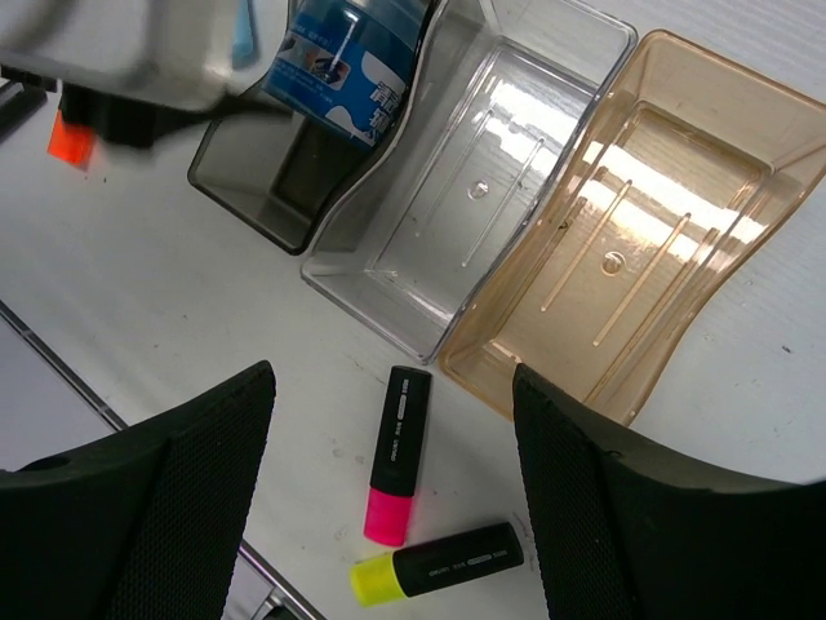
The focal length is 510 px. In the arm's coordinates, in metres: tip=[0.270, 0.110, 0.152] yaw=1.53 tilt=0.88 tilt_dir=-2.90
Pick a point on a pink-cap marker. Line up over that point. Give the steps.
Pink-cap marker: pixel (400, 442)
Spot straight below the gripper: (462, 344)
Offset right in the image ≈ -0.045 m
Offset up in the image ≈ -0.062 m
Image right, in the arm's axes = (cos(yaw), sin(yaw)) = (cos(1.53), sin(1.53)) = (0.041, 0.999)
Image up, in the arm's axes = (-sin(yaw), cos(yaw)) = (-0.999, 0.041)
Move = offset right * image right + offset up * image up = -0.045 * (0.041, 0.999) + (-0.062) * (-0.999, 0.041) = (0.060, -0.047) m
New position = tip + move = (0.270, 0.110) + (0.060, -0.047) = (0.330, 0.063) m
Distance to move = sqrt(0.060^2 + (-0.047)^2) = 0.076 m
Already lined up (within 0.02 m)? 0.076 >= 0.02, so no
